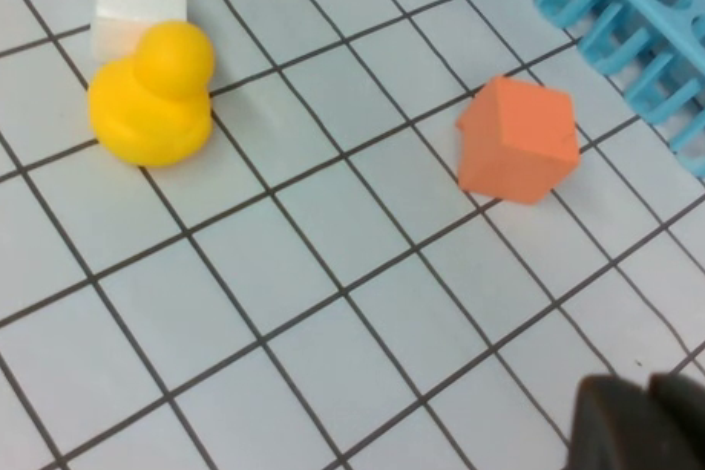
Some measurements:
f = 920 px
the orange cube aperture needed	2 inches
